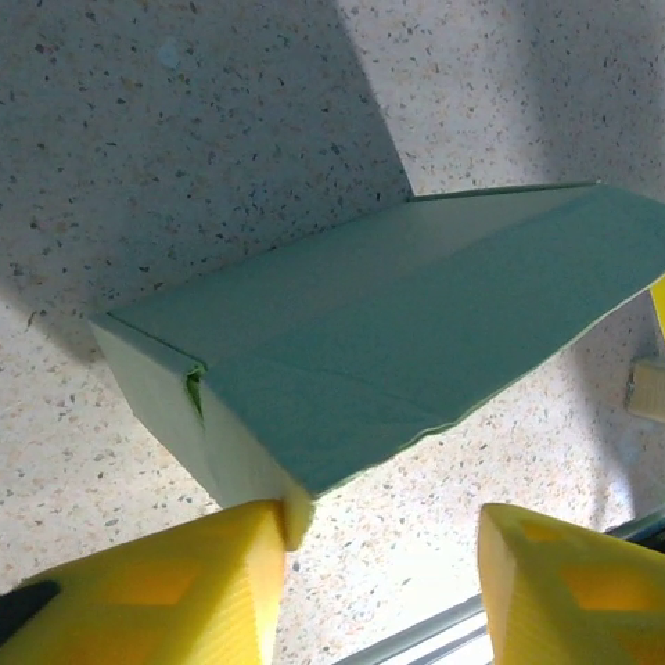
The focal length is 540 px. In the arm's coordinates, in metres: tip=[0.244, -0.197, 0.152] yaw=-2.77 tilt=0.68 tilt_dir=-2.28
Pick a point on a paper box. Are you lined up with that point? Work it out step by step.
Paper box: pixel (294, 366)
Spot straight below the gripper: (167, 369)
Offset right in the image ≈ -0.004 m
Offset up in the image ≈ 0.024 m
Image right, in the arm's axes = (cos(yaw), sin(yaw)) = (cos(-2.77), sin(-2.77)) = (-0.932, -0.363)
Image up, in the arm's axes = (-sin(yaw), cos(yaw)) = (0.363, -0.932)
Move = offset right × image right + offset up × image up = -0.004 × (-0.932, -0.363) + 0.024 × (0.363, -0.932) = (0.012, -0.021) m
Goal = tip + move = (0.244, -0.197) + (0.012, -0.021) = (0.256, -0.218) m
Distance to move = √(0.012² + (-0.021)²) = 0.024 m
Lined up (within 0.02 m)? 0.024 ≥ 0.02, so no
